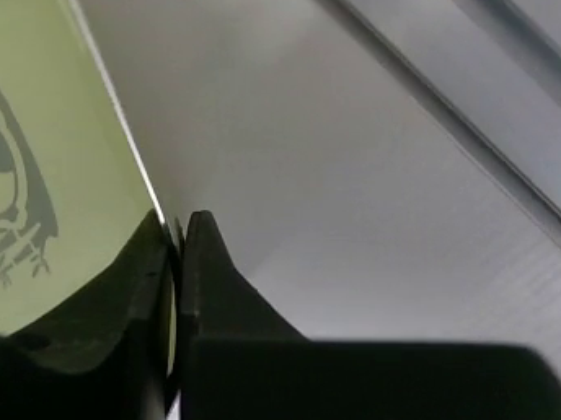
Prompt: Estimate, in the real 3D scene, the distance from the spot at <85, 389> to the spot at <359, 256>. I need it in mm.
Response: 131 millimeters

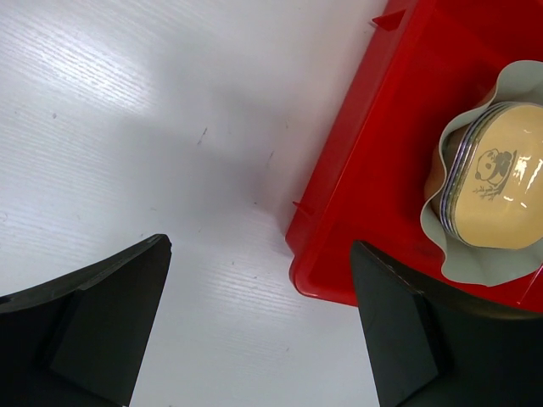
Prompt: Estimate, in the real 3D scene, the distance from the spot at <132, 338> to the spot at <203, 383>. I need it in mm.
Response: 301 millimeters

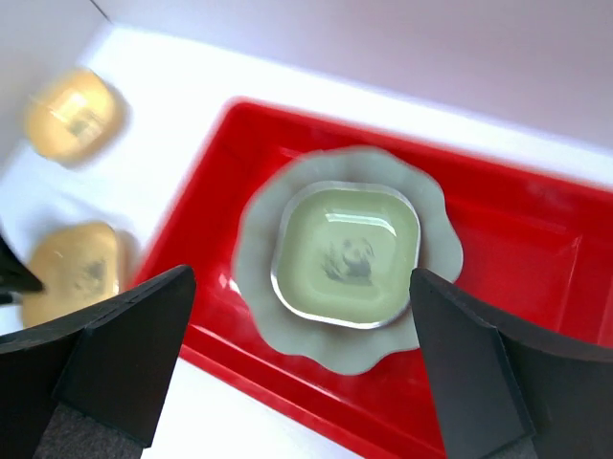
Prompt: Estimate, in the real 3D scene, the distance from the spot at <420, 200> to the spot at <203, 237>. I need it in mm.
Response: 259 millimeters

